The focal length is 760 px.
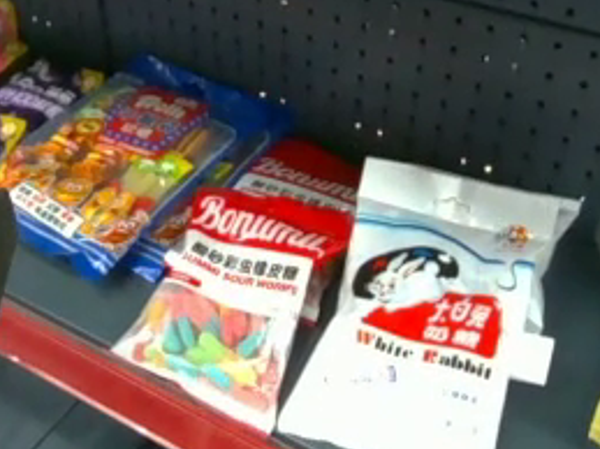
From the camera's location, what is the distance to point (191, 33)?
2.334 ft

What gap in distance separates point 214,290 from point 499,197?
21.9 centimetres

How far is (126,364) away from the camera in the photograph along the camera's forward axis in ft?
1.726

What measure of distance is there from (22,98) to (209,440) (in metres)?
0.411

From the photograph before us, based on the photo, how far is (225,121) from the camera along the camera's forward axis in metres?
0.682

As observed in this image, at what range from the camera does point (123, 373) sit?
0.524m

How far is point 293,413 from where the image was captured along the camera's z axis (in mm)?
494

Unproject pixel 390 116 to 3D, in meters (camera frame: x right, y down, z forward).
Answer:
(0.077, -0.092, 0.670)

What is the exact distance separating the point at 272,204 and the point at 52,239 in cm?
17.3

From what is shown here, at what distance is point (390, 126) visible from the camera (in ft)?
2.215

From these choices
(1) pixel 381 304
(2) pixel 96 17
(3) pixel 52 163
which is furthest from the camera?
(2) pixel 96 17

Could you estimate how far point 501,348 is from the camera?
501 millimetres

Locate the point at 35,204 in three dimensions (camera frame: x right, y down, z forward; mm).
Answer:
(-212, -15, 595)

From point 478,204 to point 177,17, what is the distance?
0.333 meters

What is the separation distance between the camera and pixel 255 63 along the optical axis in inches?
27.42

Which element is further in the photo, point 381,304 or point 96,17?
point 96,17

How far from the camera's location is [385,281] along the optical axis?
53.0 cm

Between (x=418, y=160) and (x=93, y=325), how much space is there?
32.1 centimetres

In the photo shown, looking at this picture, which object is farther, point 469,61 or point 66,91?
point 66,91

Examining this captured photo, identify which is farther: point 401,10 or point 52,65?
point 52,65

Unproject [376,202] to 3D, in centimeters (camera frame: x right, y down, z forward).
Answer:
(5.7, -1.5, 57.8)

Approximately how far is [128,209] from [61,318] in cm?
10.2

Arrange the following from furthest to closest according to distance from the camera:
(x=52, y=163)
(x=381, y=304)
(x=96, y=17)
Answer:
1. (x=96, y=17)
2. (x=52, y=163)
3. (x=381, y=304)
